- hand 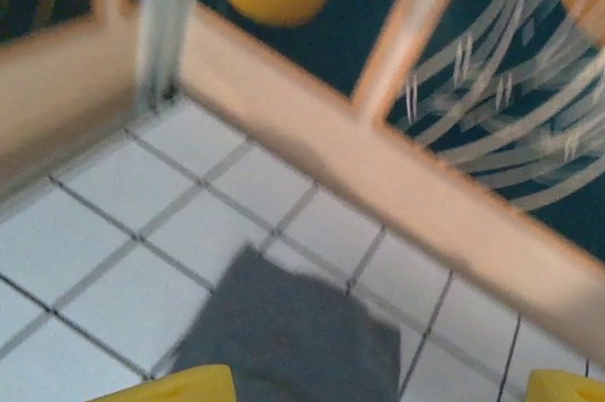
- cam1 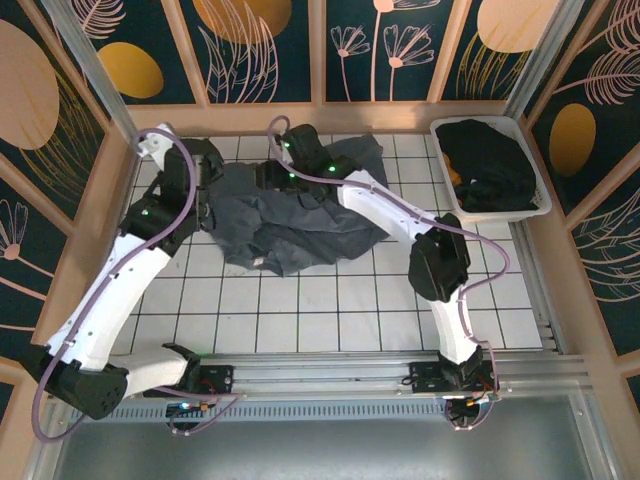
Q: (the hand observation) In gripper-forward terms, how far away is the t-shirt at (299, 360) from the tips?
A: 29.5 centimeters
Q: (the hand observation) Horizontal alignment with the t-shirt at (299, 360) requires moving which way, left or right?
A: left
